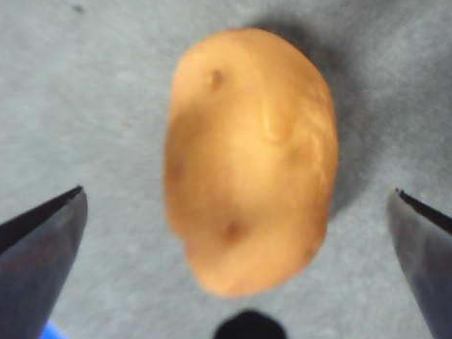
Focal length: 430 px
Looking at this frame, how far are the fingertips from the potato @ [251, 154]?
roughly 0.6 in
